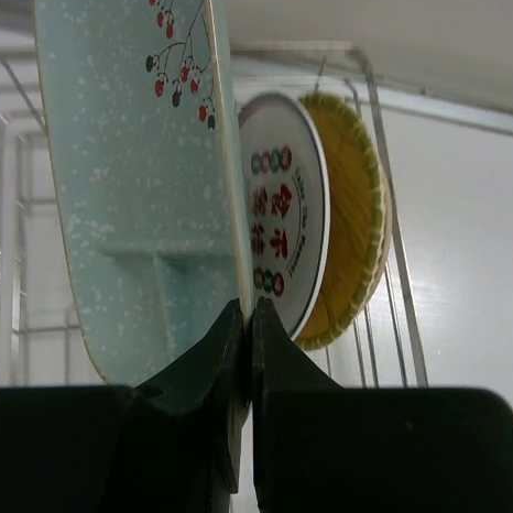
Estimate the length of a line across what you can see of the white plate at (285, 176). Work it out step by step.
Real size: about 14.7 cm
Opposite edges: (277, 94), (300, 331)
Size in the image = sqrt((300 - 277)^2 + (331 - 94)^2) = 238 px
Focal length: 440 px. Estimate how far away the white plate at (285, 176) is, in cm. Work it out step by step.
Distance = focal length * real size / size in the image = 440 * 14.7 / 238 = 27.2 cm
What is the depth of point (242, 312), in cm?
12.8
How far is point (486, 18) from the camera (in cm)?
37.5
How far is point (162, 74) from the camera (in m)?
0.168
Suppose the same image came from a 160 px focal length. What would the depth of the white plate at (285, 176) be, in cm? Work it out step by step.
Distance = focal length * real size / size in the image = 160 * 14.7 / 238 = 9.9 cm
